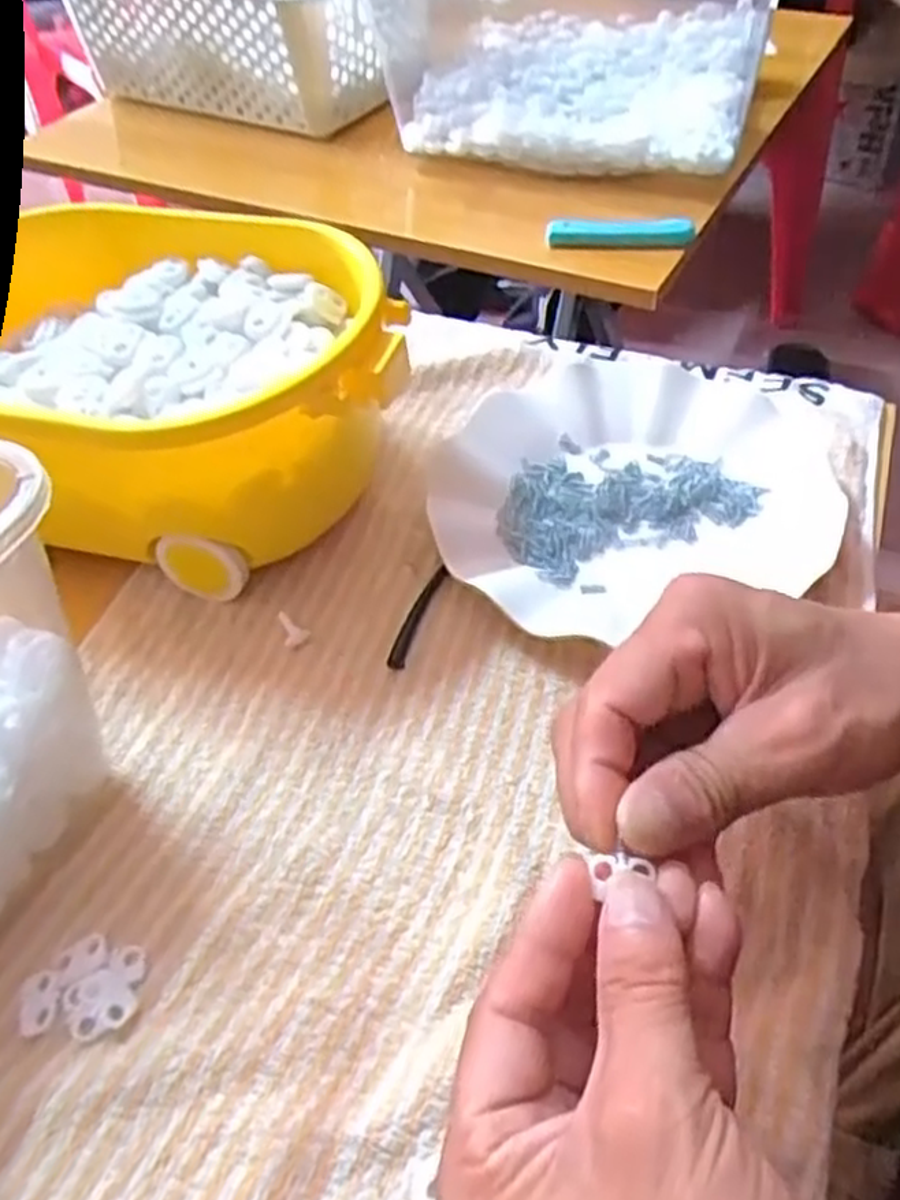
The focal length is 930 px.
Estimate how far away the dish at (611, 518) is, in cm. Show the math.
Edges: (425, 500), (847, 500)
Physical span ≈ 19.9 cm
Span in pixels = 847 - 425 = 422 px
Distance from the camera = focal length × physical span / span in pixels = 930 × 19.9 / 422 = 43.9 cm
